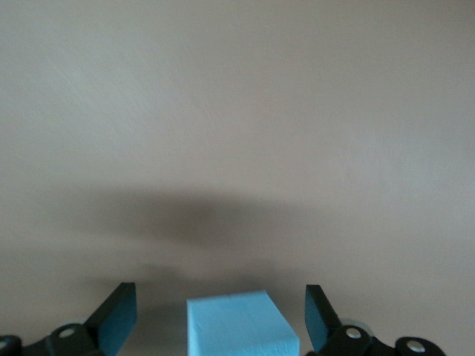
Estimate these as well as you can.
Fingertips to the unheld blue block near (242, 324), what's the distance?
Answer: About 0.022 m
